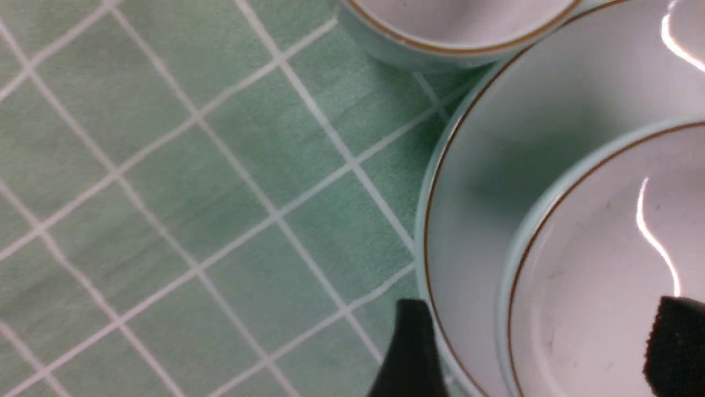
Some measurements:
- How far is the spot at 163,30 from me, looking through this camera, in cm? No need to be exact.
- 18 cm
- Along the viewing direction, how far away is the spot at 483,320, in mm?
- 193 mm
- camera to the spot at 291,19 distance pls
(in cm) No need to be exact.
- 18 cm
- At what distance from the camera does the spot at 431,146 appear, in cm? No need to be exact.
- 19 cm
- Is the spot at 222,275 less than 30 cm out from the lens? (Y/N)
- Y
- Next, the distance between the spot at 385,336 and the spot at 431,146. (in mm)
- 79 mm
